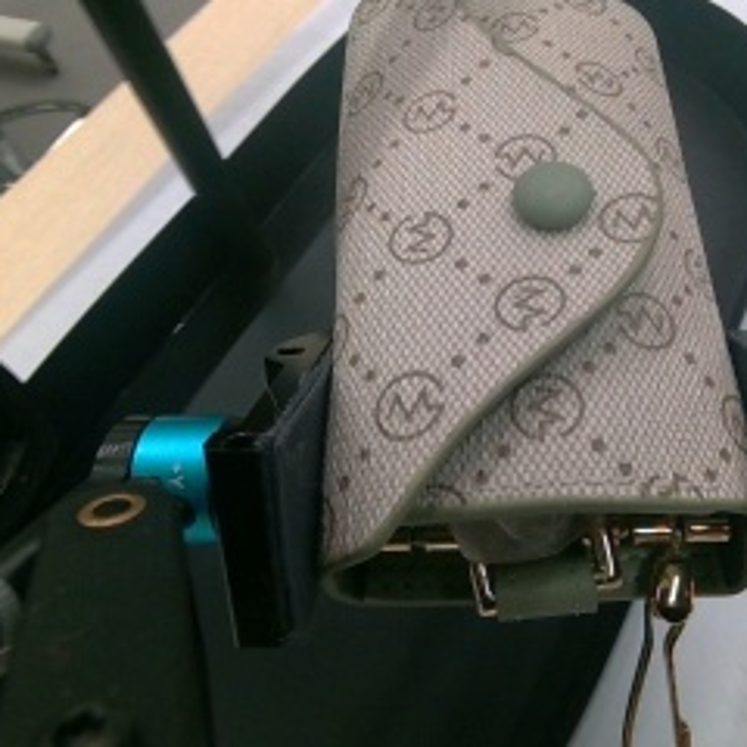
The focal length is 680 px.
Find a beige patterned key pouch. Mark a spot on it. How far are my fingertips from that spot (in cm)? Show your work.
Where the fingertips would meet: pixel (534, 418), depth ~ 11.4 cm
Beige patterned key pouch: pixel (543, 465), depth ~ 7.3 cm
Ahead = object depth - fingertip depth = 7.3 - 11.4 = -4.1 cm
Right of the fingertips ~ -0.2 cm
Down from the fingertips ~ 0.2 cm
Total distance = sqrt(ahead**2 + right**2 + down**2) = sqrt((-4.1)**2 + (-0.2)**2 + 0.2**2) = 4.1 cm
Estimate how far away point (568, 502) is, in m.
0.072
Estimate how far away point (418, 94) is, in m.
0.095
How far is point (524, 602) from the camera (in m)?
0.077
